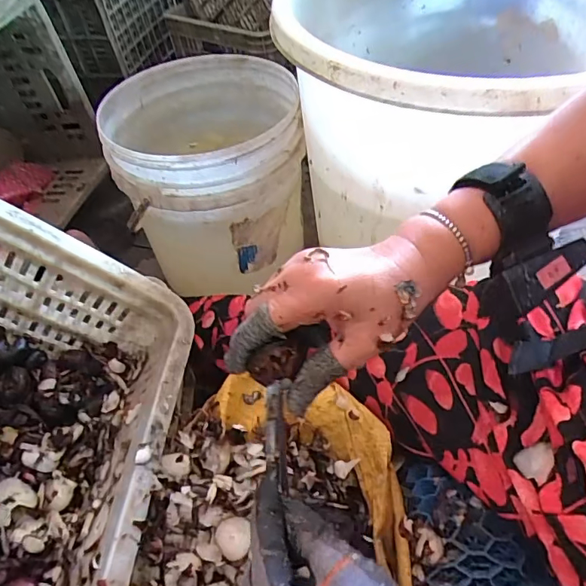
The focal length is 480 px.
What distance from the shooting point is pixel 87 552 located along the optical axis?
1.198ft

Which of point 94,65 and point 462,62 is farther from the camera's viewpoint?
point 94,65

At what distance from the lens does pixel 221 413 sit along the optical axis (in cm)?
46.8

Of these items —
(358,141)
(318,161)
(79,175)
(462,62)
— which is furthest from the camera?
(79,175)

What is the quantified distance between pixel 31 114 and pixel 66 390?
872 mm

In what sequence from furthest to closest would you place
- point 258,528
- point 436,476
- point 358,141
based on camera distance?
point 358,141, point 436,476, point 258,528

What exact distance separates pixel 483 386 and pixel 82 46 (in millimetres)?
1210

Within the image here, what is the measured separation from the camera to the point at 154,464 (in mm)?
380

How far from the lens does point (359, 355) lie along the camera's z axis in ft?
0.961

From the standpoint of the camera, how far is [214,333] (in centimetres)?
65.9

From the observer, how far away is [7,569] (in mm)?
388

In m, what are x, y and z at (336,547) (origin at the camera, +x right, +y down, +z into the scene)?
(0.022, 0.132, 0.250)

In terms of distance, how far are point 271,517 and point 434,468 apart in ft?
0.651

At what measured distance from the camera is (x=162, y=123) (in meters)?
0.854

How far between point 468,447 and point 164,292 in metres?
0.308

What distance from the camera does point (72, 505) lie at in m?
0.432

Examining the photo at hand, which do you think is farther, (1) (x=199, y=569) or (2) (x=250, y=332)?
(1) (x=199, y=569)

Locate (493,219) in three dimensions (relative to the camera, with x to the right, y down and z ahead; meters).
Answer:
(0.124, -0.045, 0.296)

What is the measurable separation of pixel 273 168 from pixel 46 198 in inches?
25.13

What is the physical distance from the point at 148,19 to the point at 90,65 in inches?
8.05

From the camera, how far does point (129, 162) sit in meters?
0.633

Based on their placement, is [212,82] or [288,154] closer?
[288,154]

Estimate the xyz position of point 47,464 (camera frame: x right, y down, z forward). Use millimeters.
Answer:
(-236, 164, 462)
